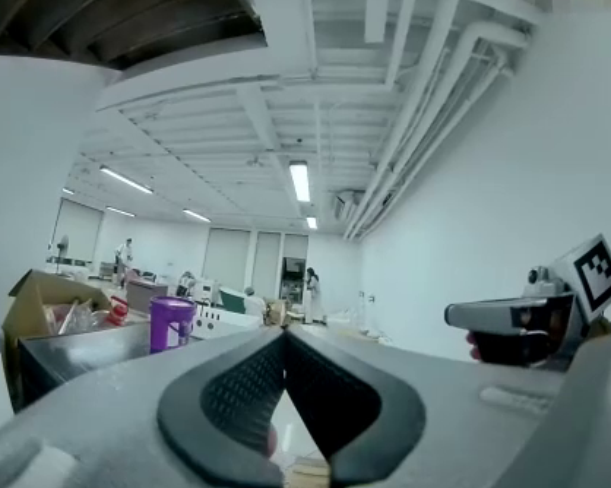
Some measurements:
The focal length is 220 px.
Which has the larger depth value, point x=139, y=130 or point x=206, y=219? Point x=206, y=219
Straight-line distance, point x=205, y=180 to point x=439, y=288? Around 3.92 metres
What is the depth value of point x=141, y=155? Around 2.69 metres
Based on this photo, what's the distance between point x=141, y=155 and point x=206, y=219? Around 2.28 metres
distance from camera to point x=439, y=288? Around 1.84 metres
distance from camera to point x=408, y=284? Around 2.56 metres
